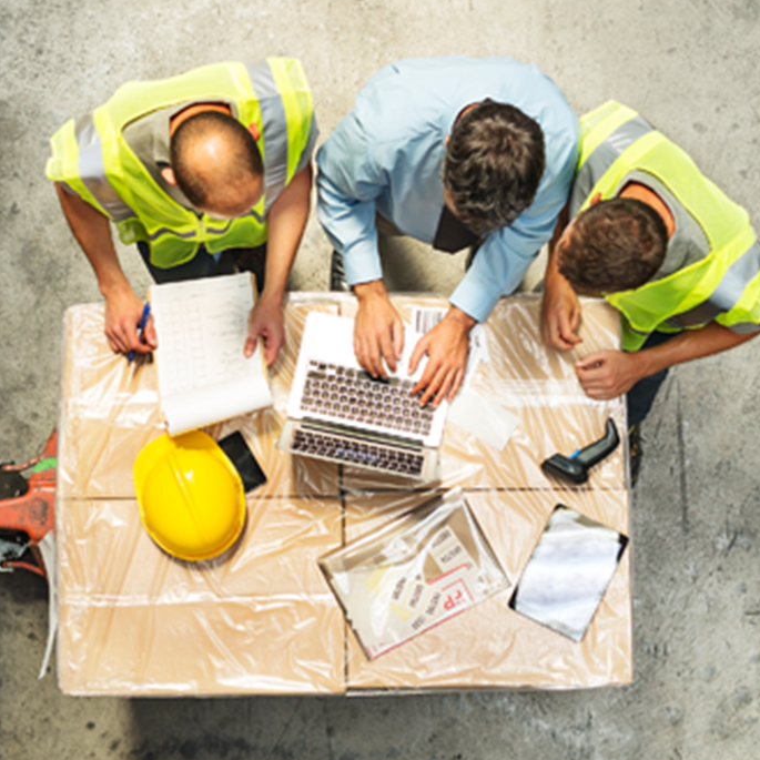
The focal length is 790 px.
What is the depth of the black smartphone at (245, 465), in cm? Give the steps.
Opposite edges: (227, 435), (256, 487)
Real size across the view ≈ 17.1 cm
Apparent size = √((256 − 227)² + (487 − 435)²) = 60 px
Distance from the camera = focal length × real size / apparent size = 790 × 17.1 / 60 = 225.2 cm
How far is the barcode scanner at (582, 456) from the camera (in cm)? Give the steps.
Opposite edges: (545, 471), (616, 425)
Real size across the view ≈ 24.0 cm
Apparent size = √((616 − 545)² + (471 − 425)²) = 85 px
Distance from the camera = focal length × real size / apparent size = 790 × 24.0 / 85 = 223.1 cm
